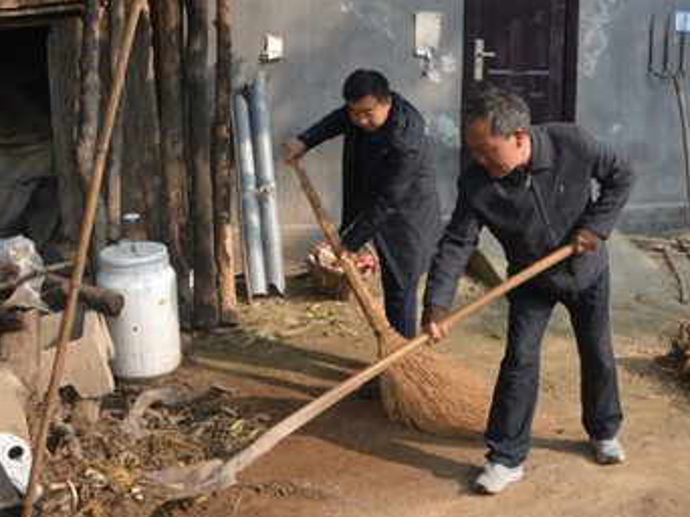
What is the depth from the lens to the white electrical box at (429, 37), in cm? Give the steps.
Edge pixels: (428, 11), (425, 58)
Actual size parallel to the image plane ≈ 36.6 cm
Size in the image = sqrt((428 - 425)^2 + (58 - 11)^2) = 47 px
Focal length ≈ 910 px
Distance = focal length * actual size / size in the image = 910 * 36.6 / 47 = 708.6 cm
